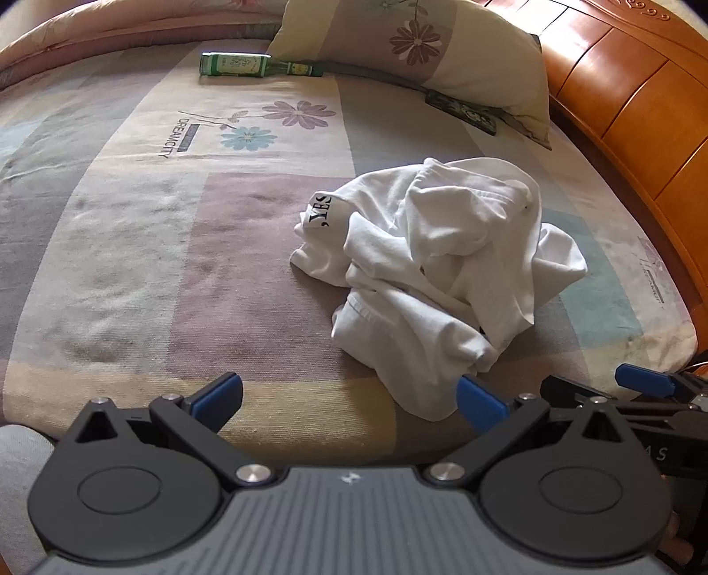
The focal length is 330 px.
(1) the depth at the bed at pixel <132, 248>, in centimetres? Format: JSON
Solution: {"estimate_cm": 25.0}
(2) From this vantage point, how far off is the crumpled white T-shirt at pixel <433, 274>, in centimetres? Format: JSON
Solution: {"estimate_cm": 22.3}
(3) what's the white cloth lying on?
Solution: a bed with a patterned sheet
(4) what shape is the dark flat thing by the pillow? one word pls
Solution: rectangular
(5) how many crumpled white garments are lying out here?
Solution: there's just one.
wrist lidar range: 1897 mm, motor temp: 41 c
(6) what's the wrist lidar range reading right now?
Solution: the wrist lidar range reads 1897 mm.
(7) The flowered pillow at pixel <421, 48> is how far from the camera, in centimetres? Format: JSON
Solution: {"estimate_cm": 51.9}
